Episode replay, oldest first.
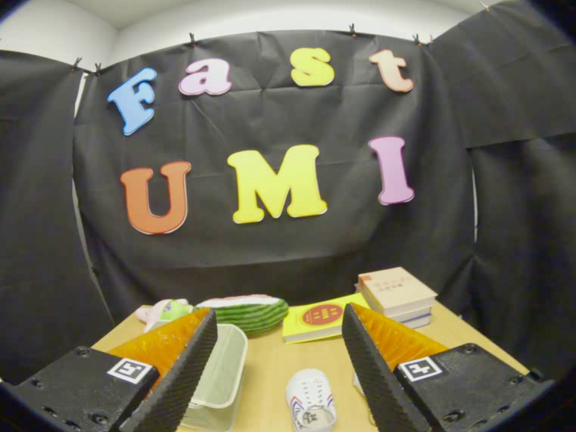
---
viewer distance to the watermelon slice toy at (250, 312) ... 25.3 in
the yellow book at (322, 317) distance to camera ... 26.8 in
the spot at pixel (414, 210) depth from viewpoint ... 37.9 in
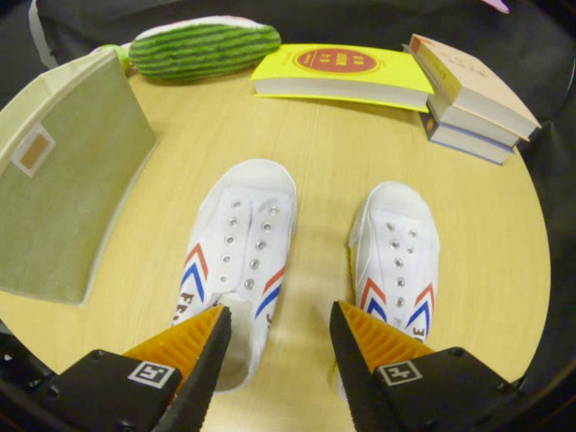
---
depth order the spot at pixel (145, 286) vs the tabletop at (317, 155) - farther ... the tabletop at (317, 155)
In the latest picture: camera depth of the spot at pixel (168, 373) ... 2.4 in
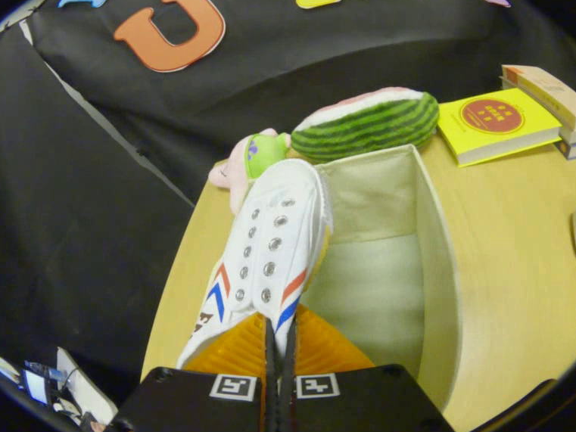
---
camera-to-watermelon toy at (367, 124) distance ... 13.8 in
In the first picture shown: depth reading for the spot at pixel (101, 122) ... 33.0 in
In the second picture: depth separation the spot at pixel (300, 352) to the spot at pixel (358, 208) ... 2.9 in
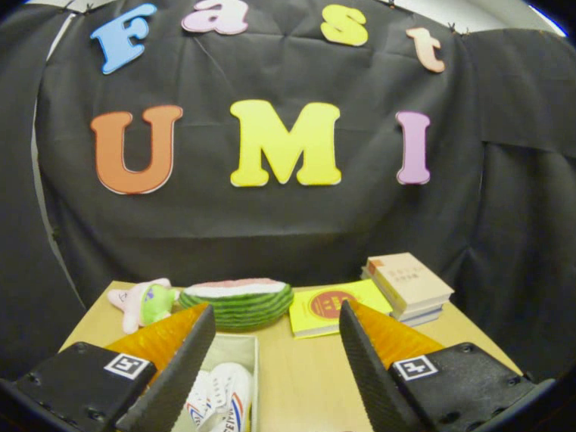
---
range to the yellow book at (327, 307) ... 24.3 in
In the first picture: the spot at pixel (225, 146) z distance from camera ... 35.5 in
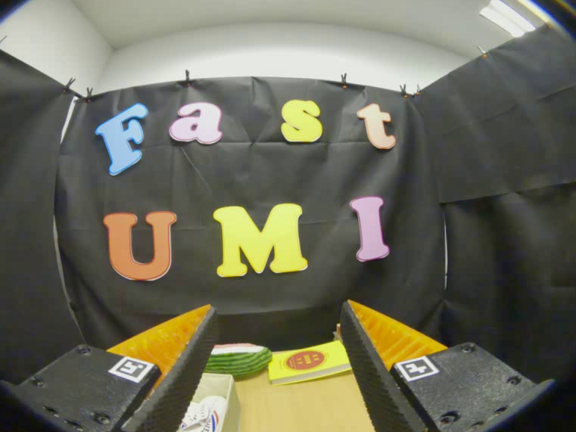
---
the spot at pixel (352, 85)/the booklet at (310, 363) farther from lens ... the spot at pixel (352, 85)
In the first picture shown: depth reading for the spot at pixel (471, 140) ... 34.3 in
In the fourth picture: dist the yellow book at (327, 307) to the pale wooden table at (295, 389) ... 11.2 in
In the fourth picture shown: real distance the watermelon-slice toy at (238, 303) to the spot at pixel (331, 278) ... 18.1 in
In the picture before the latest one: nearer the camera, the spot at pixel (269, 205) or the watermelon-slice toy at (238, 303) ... the watermelon-slice toy at (238, 303)
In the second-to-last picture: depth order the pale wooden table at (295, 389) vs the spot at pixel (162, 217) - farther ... the spot at pixel (162, 217)
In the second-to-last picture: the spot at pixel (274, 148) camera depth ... 28.5 in
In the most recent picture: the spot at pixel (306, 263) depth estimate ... 37.9 in
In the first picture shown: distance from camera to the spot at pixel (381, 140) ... 36.9 in
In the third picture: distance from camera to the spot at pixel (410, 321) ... 9.4 in
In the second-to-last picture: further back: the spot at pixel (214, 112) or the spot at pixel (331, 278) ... the spot at pixel (331, 278)
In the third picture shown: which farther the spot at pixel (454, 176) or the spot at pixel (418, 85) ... the spot at pixel (418, 85)
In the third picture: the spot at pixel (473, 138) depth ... 12.6 in
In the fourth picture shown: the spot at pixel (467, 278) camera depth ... 38.4 in
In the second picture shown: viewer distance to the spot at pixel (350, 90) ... 12.0 in
